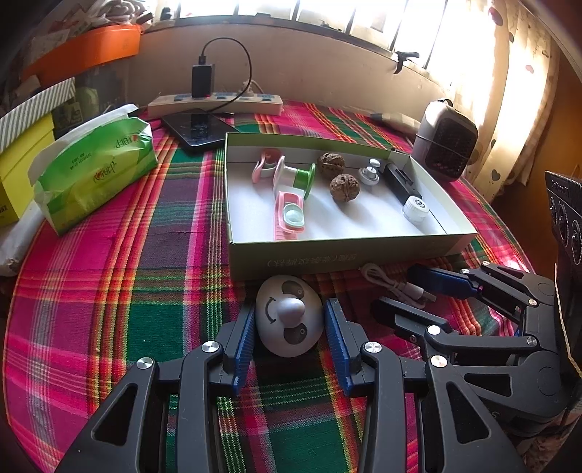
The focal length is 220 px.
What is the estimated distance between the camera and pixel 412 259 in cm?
17.4

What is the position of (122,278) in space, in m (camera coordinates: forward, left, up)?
(0.120, 0.114, -0.021)

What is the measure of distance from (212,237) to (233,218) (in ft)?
0.078

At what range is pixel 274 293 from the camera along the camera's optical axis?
113mm

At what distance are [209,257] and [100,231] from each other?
105mm

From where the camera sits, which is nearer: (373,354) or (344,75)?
(373,354)

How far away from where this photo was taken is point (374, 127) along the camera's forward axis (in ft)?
1.476

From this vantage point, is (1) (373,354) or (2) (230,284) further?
(2) (230,284)

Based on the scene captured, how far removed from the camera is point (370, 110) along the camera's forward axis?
53.1cm

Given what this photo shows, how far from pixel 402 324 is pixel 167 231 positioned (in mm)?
171

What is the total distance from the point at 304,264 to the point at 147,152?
0.183 m

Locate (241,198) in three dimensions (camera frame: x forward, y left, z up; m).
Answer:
(0.185, 0.042, 0.042)

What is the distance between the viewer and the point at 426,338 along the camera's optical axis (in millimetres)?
93

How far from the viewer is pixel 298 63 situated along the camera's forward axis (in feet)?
1.340

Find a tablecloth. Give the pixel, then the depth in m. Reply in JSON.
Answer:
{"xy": [109, 291], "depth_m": 0.111}

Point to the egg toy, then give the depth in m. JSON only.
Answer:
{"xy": [289, 315], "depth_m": 0.104}

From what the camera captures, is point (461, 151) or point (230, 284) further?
point (461, 151)

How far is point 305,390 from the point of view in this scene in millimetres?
102

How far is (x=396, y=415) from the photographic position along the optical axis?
0.044 metres
